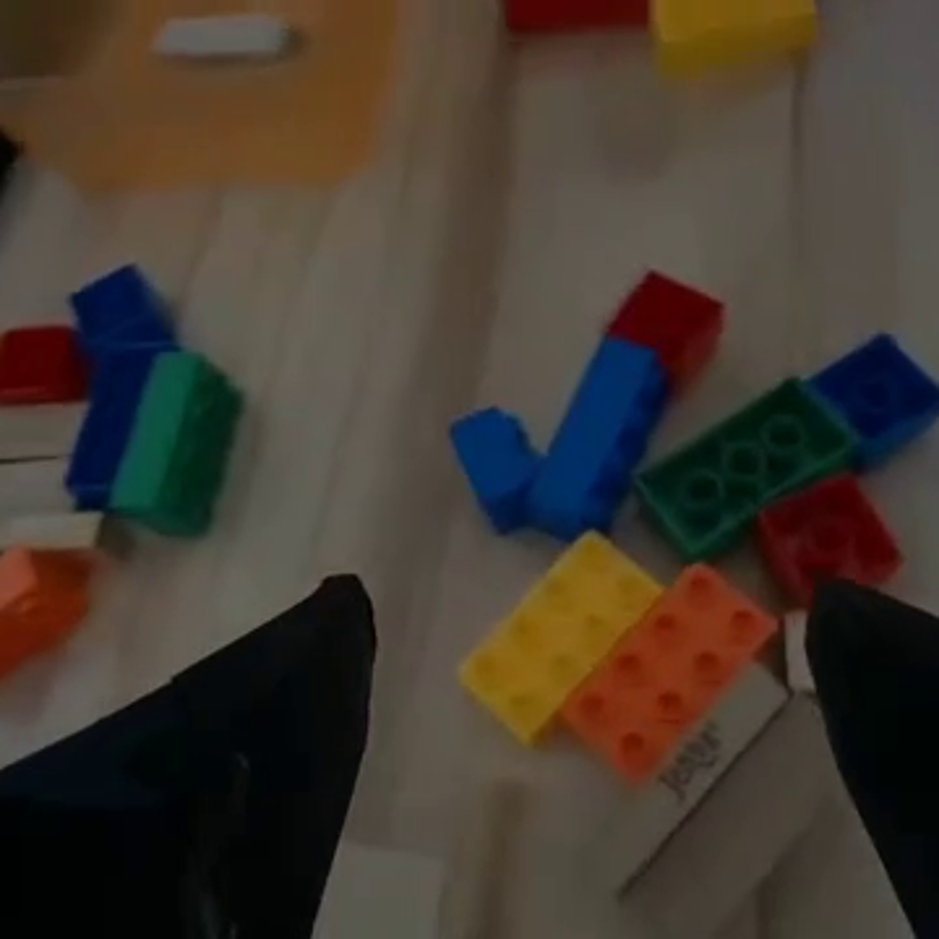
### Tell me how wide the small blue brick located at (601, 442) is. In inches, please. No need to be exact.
~1 in

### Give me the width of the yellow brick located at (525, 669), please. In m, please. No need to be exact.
~0.03 m

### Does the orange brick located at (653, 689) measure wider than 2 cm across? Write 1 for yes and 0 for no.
1

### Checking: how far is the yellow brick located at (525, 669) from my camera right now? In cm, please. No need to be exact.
~26 cm

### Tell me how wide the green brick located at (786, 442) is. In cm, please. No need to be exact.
~3 cm

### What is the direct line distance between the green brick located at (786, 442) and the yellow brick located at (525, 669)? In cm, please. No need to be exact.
~11 cm

